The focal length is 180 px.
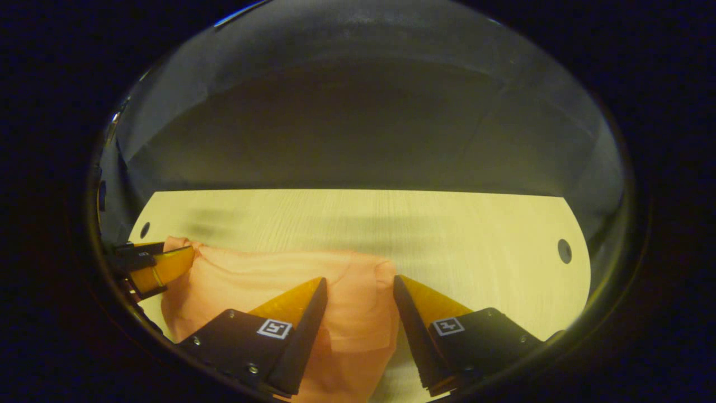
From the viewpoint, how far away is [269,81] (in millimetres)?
118

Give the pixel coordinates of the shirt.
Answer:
(251,274)

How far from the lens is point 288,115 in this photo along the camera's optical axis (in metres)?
0.16

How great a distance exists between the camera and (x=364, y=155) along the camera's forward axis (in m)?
0.21

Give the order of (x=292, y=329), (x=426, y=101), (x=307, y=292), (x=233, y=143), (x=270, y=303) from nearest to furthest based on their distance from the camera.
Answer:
(x=292, y=329), (x=270, y=303), (x=307, y=292), (x=426, y=101), (x=233, y=143)

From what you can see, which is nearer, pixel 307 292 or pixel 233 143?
pixel 307 292

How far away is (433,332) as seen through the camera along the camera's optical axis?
6.0 centimetres

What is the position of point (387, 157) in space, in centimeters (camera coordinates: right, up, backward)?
(3.5, 6.8, -21.4)

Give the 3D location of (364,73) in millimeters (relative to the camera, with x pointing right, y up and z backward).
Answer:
(5, 135, -119)

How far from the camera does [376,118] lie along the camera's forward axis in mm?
165

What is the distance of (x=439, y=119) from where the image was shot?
158 millimetres

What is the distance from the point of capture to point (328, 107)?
15.3cm

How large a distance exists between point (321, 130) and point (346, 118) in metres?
0.03

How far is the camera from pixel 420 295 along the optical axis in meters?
0.11

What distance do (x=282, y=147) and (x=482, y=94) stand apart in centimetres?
24.5

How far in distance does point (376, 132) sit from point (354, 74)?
79mm

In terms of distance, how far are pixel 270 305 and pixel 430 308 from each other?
0.334 feet

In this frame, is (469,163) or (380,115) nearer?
(380,115)
